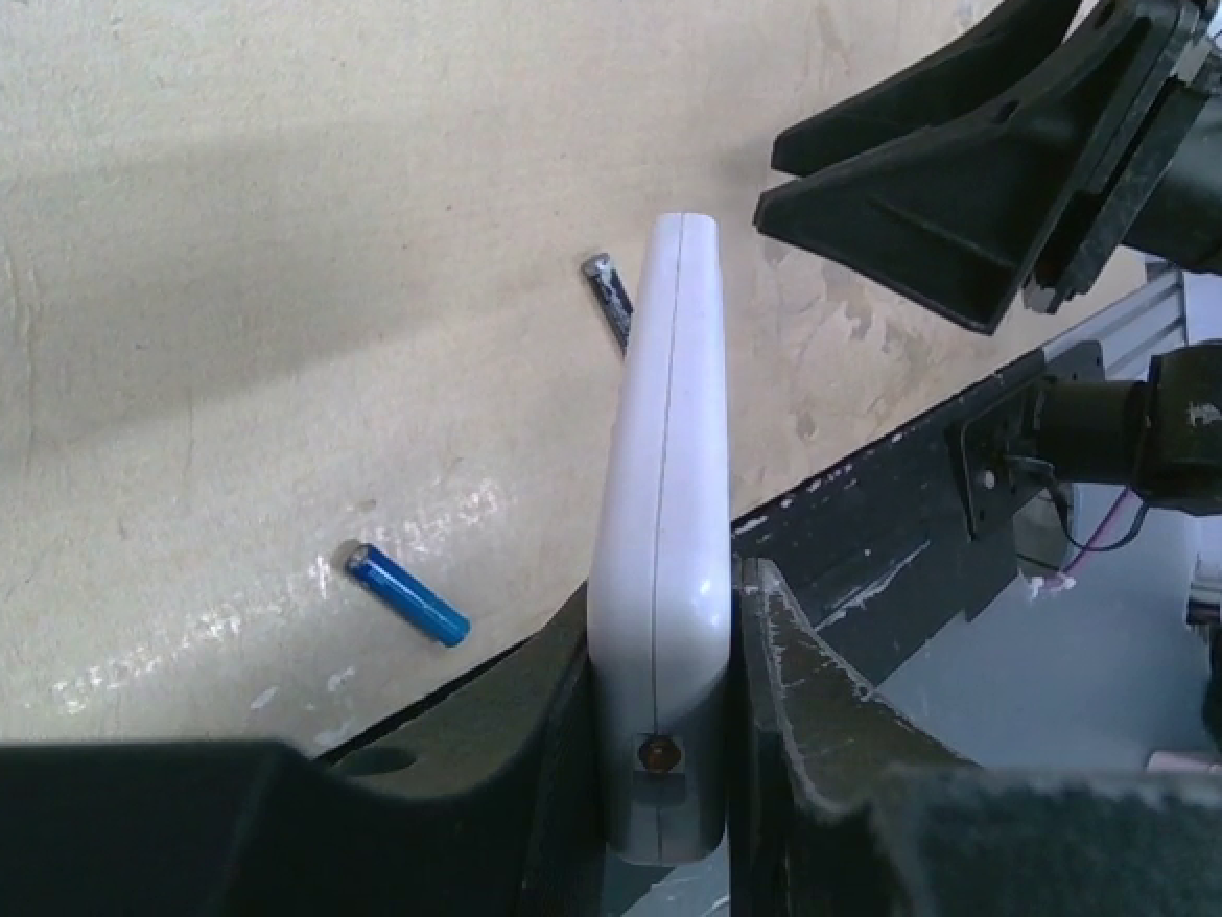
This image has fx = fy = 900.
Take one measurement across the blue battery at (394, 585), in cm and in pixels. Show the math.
Physical span: about 4.4 cm
Opposite edges: (351, 551), (462, 640)
Span in pixels = sqrt((462 - 351)^2 + (640 - 551)^2) = 142 px
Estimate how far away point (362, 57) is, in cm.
25.5
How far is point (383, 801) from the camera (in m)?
0.039
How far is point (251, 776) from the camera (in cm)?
3.4
